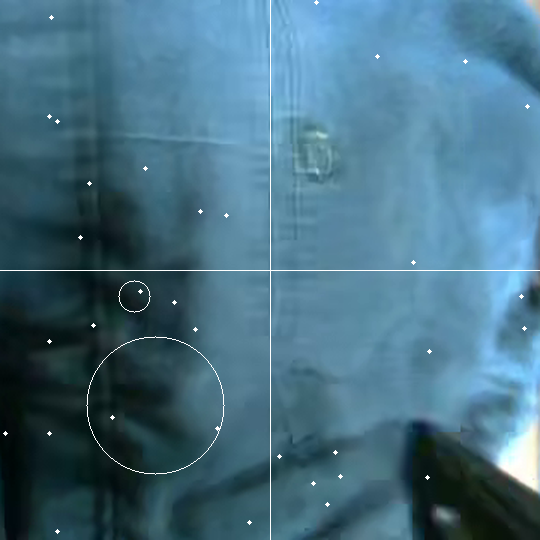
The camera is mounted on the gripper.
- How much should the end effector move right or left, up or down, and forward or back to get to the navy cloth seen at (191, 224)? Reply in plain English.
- The move that takes the tool tip to the navy cloth seen at (191, 224), in its own frame, is 0.6 cm to the left, 3.2 cm up and 3.5 cm forward.
